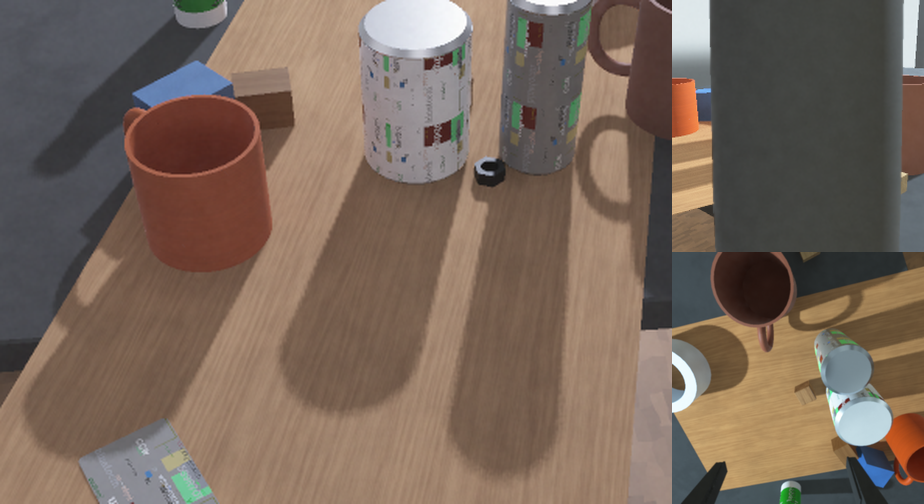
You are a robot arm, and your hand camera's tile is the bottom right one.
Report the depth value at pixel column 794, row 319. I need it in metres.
About 0.294 m.

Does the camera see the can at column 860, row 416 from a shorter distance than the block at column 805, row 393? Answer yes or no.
Yes.

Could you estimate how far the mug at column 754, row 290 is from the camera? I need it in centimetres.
About 27.7 cm.

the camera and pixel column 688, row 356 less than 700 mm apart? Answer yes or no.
Yes.

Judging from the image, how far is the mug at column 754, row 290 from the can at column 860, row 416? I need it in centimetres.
About 22.9 cm.

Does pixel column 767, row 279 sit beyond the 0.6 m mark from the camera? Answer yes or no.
No.

